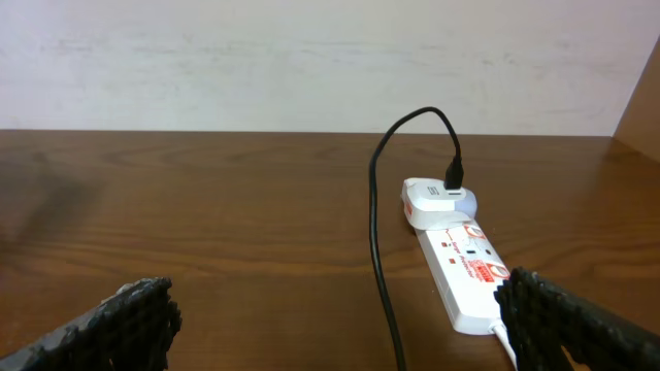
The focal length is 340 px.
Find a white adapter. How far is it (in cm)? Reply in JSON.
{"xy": [468, 269], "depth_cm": 29.7}
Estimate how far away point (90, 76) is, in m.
0.563
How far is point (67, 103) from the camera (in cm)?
58.7
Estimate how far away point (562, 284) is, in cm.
31.4
